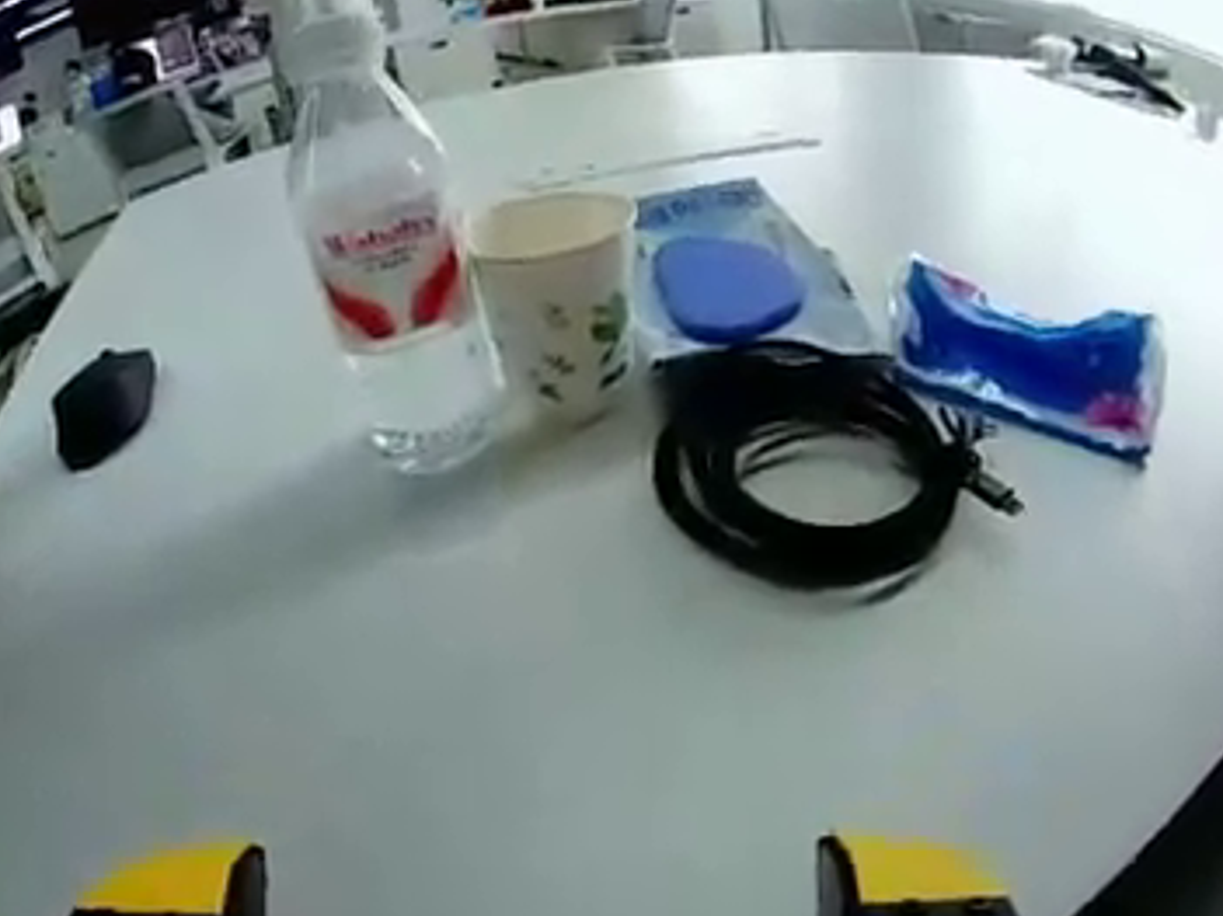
Moving the blue disc and the paper cup only sideways so that one eclipses the other as seen from the camera, which gets eclipsed, the paper cup or the blue disc?
A: the blue disc
B: the paper cup
A
In an unmirrored copy of the camera image, which side of the black mouse would the blue disc appear on: left or right?
A: left
B: right
B
To push the black mouse aside, should the gripper travel along the right or left part of the frame?
A: right
B: left
B
With two side-by-side cameras at this spot, which would have the bigger pixel offset between views: the blue disc or the paper cup?
A: the blue disc
B: the paper cup
B
